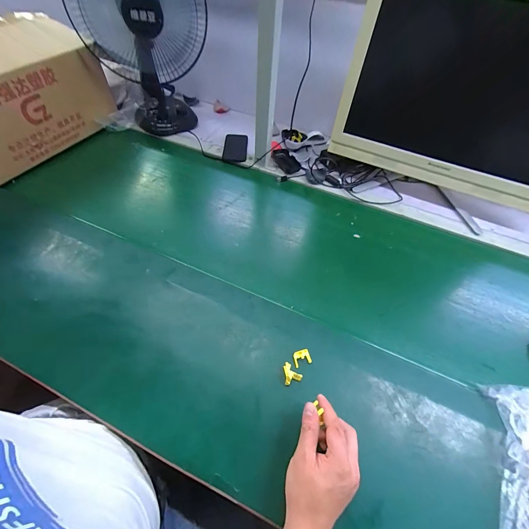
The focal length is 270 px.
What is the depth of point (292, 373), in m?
0.459
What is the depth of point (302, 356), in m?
0.477
